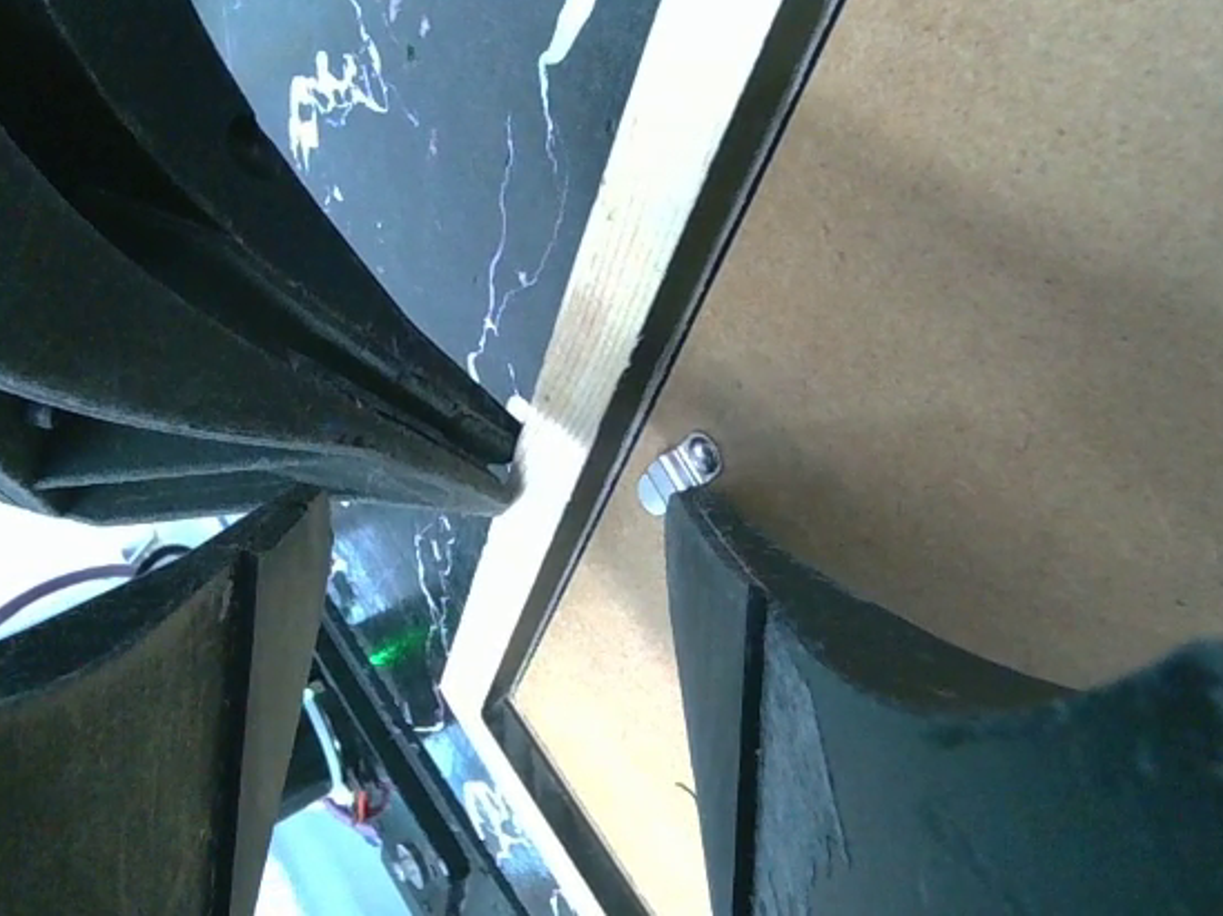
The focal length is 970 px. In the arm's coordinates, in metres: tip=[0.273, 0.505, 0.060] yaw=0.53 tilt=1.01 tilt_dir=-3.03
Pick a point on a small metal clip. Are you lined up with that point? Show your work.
Small metal clip: at (680, 471)
Going straight down, the gripper lands at: (602, 460)
Error right in the image ≈ 0.016 m
Error up in the image ≈ 0.005 m
Image right, in the arm's axes = (cos(yaw), sin(yaw)) = (cos(0.53), sin(0.53)) = (0.863, 0.506)
Image up, in the arm's axes = (-sin(yaw), cos(yaw)) = (-0.506, 0.863)
Move = error right · image right + error up · image up = 0.016 · (0.863, 0.506) + 0.005 · (-0.506, 0.863) = (0.011, 0.012) m
Target = tip + move = (0.273, 0.505) + (0.011, 0.012) = (0.284, 0.517) m
Length of the move = √(0.011² + 0.012²) = 0.016 m
Lined up (within 0.02 m)? 0.016 < 0.02, so yes
